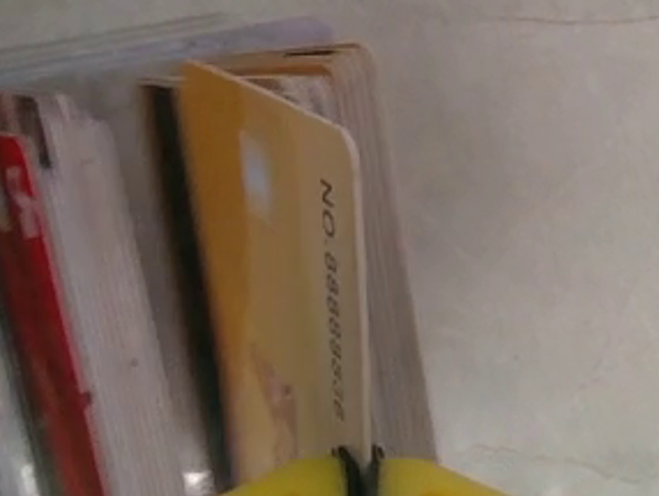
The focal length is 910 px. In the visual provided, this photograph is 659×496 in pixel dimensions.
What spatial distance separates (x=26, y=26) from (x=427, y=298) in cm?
9.8

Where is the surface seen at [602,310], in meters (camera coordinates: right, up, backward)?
(0.056, -0.013, -0.187)

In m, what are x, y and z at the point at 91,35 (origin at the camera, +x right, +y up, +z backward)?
(-0.047, 0.042, -0.177)

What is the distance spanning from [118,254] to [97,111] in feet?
0.06

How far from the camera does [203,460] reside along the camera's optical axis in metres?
0.13

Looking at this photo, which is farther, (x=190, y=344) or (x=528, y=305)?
(x=528, y=305)

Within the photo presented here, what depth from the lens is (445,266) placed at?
0.612 ft

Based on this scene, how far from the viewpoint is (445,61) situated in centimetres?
17.5

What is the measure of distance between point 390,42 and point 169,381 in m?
0.08

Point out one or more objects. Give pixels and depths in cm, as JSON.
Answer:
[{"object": "gold-orange card", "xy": [279, 254], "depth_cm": 10.6}]

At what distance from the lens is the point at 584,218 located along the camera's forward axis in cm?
18.2

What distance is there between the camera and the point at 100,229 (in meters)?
0.12

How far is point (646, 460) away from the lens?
0.644ft

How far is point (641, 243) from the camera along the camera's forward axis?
18.3 cm

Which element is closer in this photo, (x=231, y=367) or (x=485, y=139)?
(x=231, y=367)

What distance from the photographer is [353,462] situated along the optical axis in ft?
0.29

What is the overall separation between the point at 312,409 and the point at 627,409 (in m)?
0.11

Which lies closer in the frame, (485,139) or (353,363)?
(353,363)
